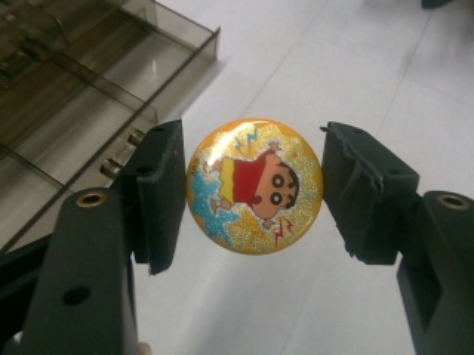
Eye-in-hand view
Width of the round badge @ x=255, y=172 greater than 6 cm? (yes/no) no
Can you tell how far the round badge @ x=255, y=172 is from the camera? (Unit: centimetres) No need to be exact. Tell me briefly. From where the picture was taken, the round badge @ x=255, y=172 is about 9 cm away.
